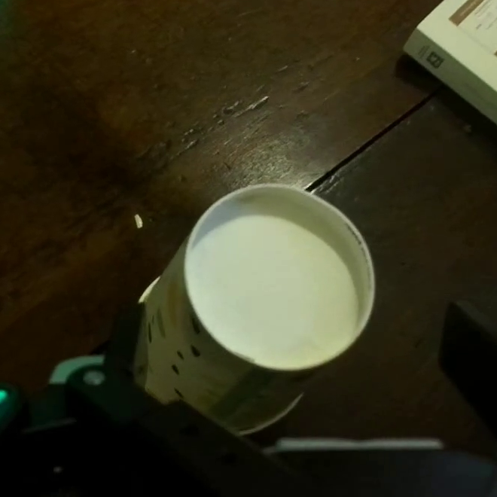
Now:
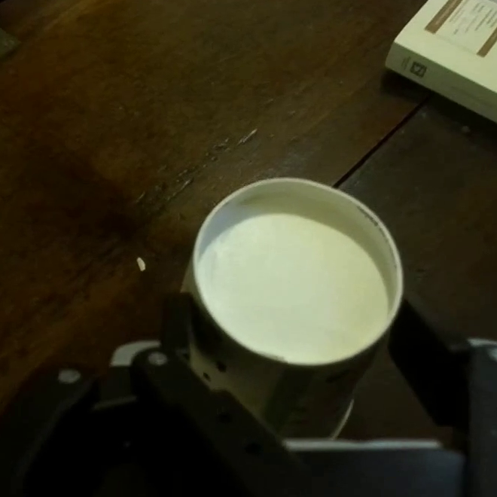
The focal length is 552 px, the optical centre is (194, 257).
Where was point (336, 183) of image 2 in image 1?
[335, 166]
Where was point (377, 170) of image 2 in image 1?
[377, 159]
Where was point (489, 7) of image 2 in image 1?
out of view
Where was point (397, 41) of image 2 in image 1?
[420, 28]
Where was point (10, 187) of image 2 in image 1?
[14, 121]
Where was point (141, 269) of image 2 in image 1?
[138, 226]
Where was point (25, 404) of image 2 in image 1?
on the gripper
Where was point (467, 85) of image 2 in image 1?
[478, 85]
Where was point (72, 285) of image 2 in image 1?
[69, 233]
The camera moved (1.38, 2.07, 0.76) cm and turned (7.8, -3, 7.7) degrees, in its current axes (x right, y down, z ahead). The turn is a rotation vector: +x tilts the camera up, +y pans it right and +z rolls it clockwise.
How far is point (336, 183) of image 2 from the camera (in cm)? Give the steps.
In image 1: (335, 166)
Lens distortion: small
Corrected for the turn = (335, 166) rotated by (-7.8, 3, -7.7) degrees = (355, 221)
Shift in y = 221 − 183 = 38 px
Pixels from centre = 221 − 257 = -36 px
Depth = (focal length × move down − pixels from centre × move ahead) ÷ shift = (552 × 2.07 − (-36) × 0.76) ÷ 38 = (1142.64 − (-27.36)) ÷ 38 = 1170 ÷ 38 = 30.8 cm
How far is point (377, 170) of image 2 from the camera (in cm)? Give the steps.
In image 1: (377, 159)
Lens distortion: small
Corrected for the turn = (377, 159) rotated by (-7.8, 3, -7.7) degrees = (396, 208)
Shift in y = 208 − 170 = 38 px
Pixels from centre = 208 − 257 = -49 px
Depth = (focal length × move down − pixels from centre × move ahead) ÷ shift = (552 × 2.07 − (-49) × 0.76) ÷ 38 = (1142.64 − (-37.24)) ÷ 38 = 1179.88 ÷ 38 = 31.0 cm
